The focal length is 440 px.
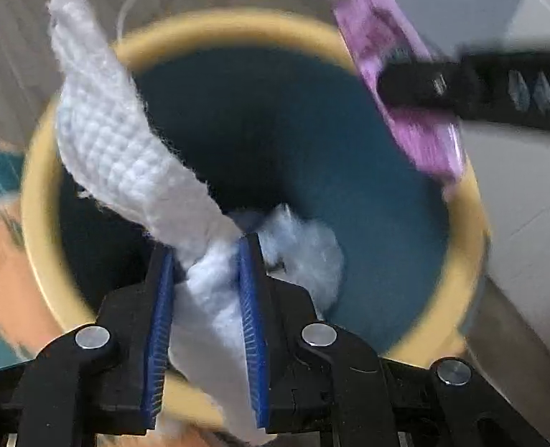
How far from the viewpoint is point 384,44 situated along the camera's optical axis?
0.156 meters

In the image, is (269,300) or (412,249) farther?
(412,249)

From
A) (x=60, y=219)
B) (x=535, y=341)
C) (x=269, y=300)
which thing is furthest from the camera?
(x=535, y=341)

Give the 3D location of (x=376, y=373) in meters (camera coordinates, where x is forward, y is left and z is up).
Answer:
(0.072, -0.018, -0.026)

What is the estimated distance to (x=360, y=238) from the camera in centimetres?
38.1

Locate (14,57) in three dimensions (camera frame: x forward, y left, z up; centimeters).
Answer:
(57.7, 41.4, 25.4)

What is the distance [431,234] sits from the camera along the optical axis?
0.882 feet

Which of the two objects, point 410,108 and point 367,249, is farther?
point 367,249

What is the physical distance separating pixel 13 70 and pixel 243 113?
0.457 metres

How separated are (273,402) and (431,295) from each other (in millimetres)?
180

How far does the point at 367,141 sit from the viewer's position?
1.073 feet

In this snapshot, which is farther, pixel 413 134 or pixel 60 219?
pixel 60 219

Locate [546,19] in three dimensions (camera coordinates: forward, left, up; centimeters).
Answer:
(28.0, -22.6, 14.8)

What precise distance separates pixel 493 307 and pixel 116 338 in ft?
1.743

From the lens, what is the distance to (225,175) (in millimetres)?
418

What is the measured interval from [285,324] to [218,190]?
35.5 cm

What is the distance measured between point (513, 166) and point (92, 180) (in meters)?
0.409

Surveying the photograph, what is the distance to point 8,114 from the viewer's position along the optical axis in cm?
53.2

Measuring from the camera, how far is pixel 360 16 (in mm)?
154

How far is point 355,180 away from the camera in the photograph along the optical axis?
0.363 meters

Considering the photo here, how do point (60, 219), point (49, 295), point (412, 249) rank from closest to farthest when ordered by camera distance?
point (49, 295), point (60, 219), point (412, 249)

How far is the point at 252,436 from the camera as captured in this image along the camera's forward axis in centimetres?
14.4

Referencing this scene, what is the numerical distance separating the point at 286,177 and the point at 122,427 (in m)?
0.367
